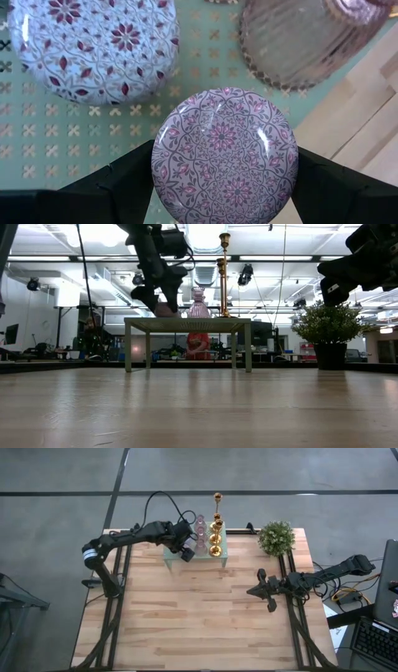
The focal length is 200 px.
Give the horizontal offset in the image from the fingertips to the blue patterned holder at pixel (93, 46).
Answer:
left by 49 mm
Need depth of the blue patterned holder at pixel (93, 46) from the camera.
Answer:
approx. 73 mm
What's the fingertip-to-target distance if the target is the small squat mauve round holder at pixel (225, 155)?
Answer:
approx. 27 mm
